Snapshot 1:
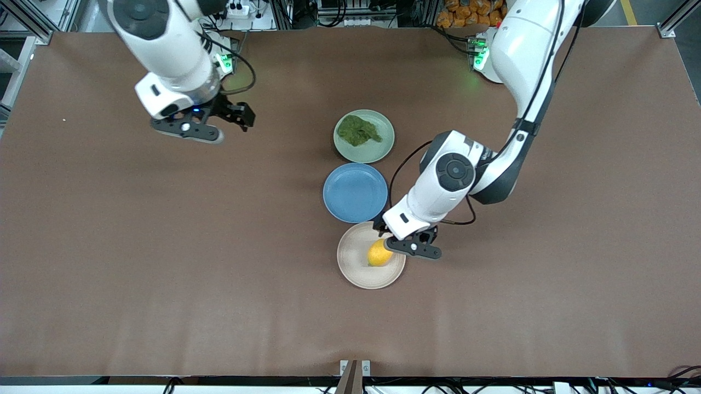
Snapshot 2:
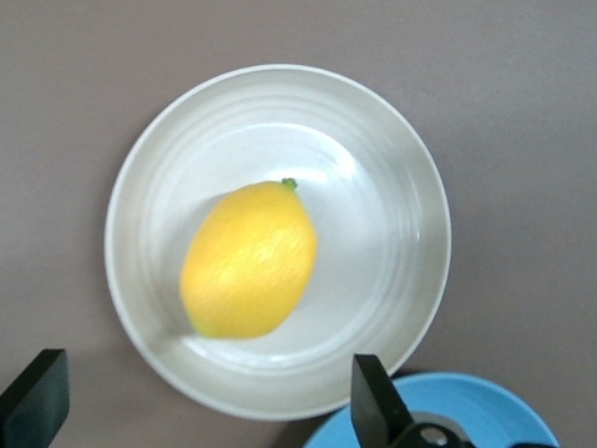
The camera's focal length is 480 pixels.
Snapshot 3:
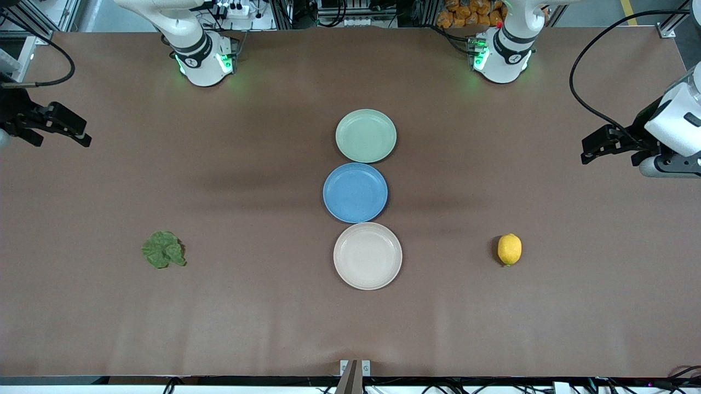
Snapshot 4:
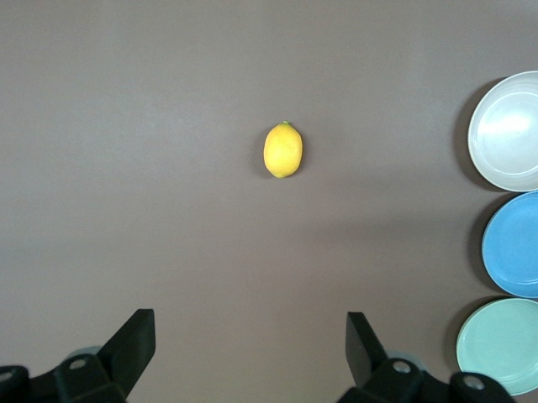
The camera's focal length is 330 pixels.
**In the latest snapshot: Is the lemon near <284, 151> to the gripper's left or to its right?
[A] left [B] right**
B

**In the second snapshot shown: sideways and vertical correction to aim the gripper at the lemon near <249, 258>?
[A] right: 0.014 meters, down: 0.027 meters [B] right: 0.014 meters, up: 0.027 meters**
B

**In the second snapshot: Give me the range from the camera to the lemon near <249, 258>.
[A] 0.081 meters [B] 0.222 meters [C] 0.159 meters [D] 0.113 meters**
B

